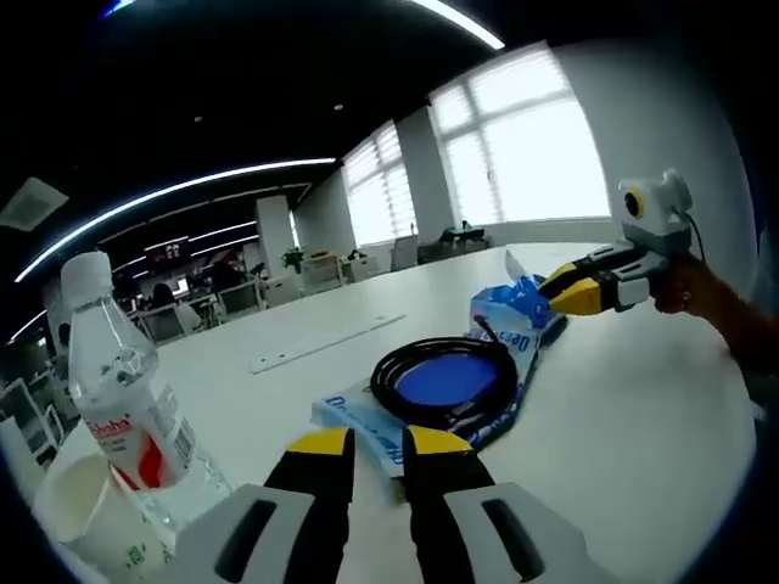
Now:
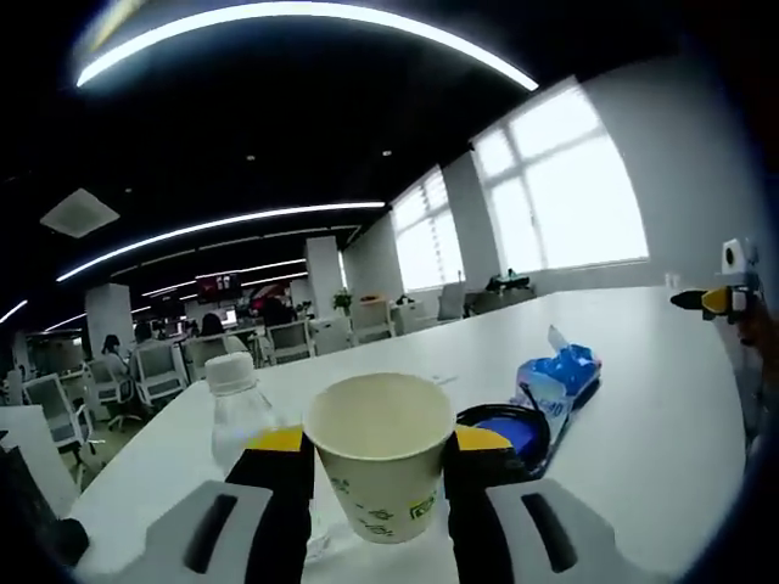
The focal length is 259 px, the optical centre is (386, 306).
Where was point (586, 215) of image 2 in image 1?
[546, 171]
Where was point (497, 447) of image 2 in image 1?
on the gripper
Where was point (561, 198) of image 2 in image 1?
[521, 153]
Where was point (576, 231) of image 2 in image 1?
[535, 186]
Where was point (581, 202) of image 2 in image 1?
[541, 157]
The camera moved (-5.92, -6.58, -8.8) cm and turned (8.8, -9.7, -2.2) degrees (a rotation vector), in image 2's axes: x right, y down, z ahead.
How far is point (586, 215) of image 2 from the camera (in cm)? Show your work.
In image 1: (546, 171)
Lens distortion: too large to triangulate
Depth by eye ≈ 177.8 cm
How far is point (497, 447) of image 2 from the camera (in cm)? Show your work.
In image 1: it moves with the camera, so can't triangulate
Depth by eye ≈ 8.0 cm
